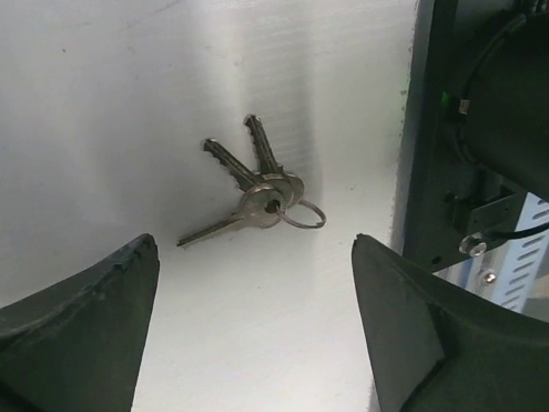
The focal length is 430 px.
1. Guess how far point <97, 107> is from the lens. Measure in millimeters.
123 mm
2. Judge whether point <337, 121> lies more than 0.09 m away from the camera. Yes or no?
yes
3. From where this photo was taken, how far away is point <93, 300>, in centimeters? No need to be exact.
9 cm
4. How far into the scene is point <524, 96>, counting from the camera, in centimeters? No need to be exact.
14 cm
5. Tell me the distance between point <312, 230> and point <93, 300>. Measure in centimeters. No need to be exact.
11 cm
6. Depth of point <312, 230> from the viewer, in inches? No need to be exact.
7 in
